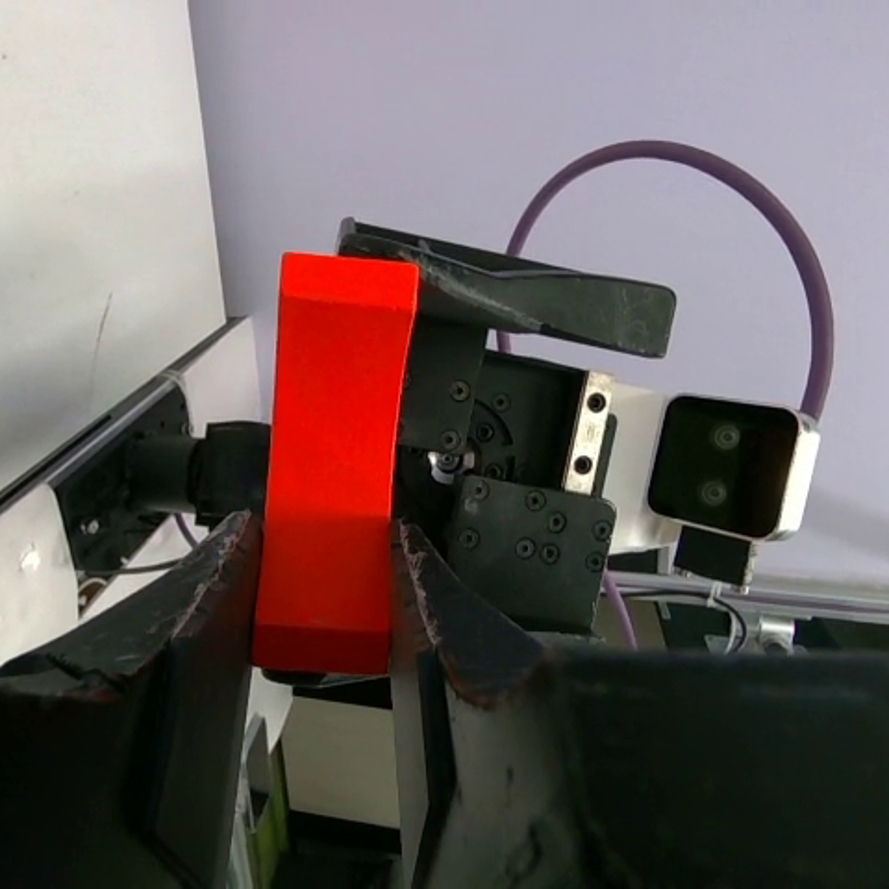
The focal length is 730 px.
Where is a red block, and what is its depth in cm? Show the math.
Pixel: (345, 310)
Opposite edges: (320, 671), (351, 257)
Apparent size = sqrt((351 - 320)^2 + (671 - 257)^2) = 415 px
Real size ≈ 7.9 cm
Depth = focal length * real size / apparent size = 730 * 7.9 / 415 = 13.9 cm
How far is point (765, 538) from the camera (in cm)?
22.3
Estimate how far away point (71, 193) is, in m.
0.512
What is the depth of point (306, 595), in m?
0.144
